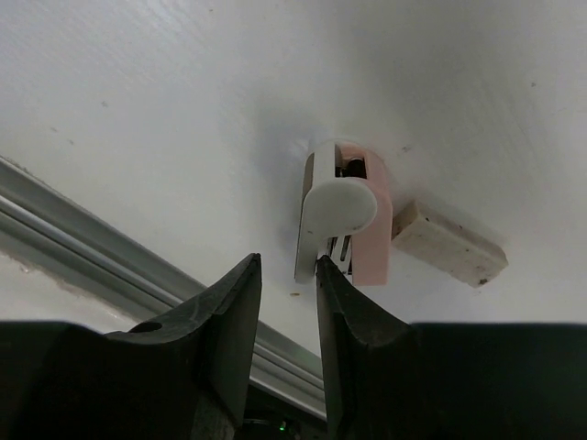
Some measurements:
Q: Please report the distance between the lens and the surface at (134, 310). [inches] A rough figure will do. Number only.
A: 9
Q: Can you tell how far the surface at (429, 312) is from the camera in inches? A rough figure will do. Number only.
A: 8
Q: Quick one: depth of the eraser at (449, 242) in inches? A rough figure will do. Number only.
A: 6
